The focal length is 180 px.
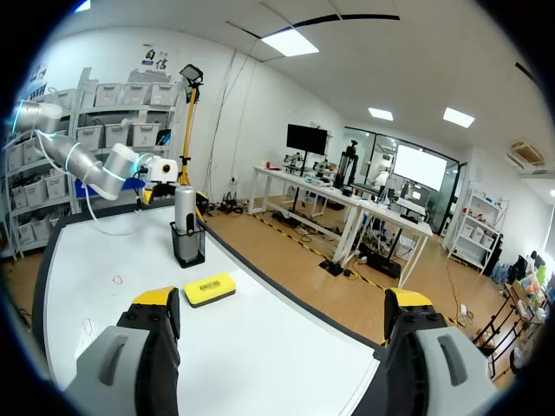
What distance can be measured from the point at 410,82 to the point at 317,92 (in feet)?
7.58

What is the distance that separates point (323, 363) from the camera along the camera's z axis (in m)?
0.23

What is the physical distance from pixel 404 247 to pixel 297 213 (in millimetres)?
1851

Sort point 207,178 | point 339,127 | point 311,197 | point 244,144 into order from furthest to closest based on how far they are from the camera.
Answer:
1. point 339,127
2. point 311,197
3. point 244,144
4. point 207,178

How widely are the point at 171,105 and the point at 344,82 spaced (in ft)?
9.95

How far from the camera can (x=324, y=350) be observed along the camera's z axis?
260mm

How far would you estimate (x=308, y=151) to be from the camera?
8.156 ft

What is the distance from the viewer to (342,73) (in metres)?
2.35

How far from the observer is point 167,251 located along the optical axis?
1.418 ft

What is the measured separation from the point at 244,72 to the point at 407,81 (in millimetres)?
2625

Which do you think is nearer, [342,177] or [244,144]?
[244,144]

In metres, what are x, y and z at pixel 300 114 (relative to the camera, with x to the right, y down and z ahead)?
(0.415, -2.197, 3.696)

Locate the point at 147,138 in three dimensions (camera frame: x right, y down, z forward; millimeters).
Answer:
(-1268, -700, 1280)

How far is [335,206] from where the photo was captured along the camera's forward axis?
4.32 metres

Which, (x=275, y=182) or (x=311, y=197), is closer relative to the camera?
(x=275, y=182)

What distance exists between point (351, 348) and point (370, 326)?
1.24m

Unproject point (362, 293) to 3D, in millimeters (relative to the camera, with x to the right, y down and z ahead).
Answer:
(783, 785, 1524)

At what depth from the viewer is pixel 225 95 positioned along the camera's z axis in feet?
7.50

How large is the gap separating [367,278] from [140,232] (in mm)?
2013

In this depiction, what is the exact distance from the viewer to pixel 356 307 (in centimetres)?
134.8

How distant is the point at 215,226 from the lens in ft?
7.40

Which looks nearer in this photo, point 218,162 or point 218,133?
point 218,133

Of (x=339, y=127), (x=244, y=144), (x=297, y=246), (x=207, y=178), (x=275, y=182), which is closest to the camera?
(x=297, y=246)
